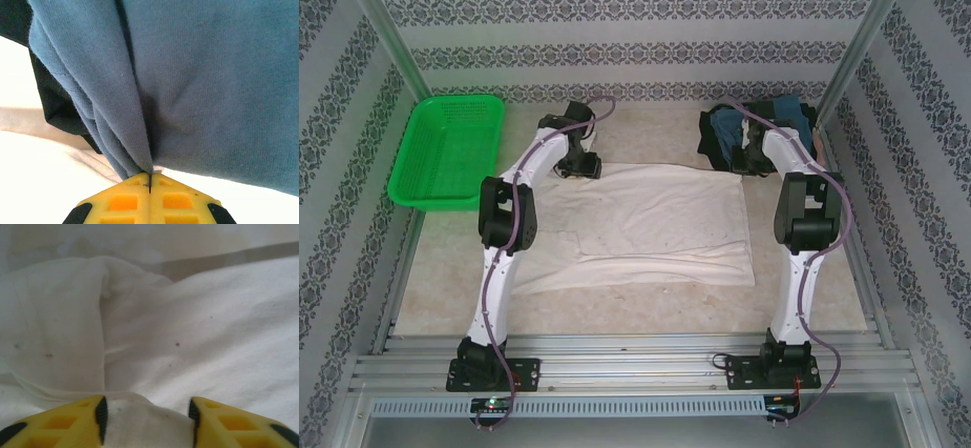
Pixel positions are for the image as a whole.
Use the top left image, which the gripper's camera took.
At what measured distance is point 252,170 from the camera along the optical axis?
0.081m

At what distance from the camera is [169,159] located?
0.098 m

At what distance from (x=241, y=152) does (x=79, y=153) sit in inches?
4.18

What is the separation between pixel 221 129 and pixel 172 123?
23 mm

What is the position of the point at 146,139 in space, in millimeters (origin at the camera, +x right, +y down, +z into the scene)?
(-2, 12, 90)

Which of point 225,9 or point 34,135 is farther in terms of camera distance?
point 34,135

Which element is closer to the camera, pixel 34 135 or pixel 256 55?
pixel 256 55

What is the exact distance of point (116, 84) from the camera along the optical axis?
78mm

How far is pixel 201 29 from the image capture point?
0.243 ft

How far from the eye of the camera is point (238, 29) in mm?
73

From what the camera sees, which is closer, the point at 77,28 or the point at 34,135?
the point at 77,28

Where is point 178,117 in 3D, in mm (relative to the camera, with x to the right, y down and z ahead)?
(14, 2, 89)

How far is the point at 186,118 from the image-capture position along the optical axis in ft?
0.287

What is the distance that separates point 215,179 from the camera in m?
0.129

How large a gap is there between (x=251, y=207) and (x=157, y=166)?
8.1cm

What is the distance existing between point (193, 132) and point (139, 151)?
0.091 feet

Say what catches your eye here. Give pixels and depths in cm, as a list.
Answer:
- black t-shirt (56,107): 11.9 cm
- teal-blue t-shirt (210,84): 8.0 cm

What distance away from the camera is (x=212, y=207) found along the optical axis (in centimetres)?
6.1
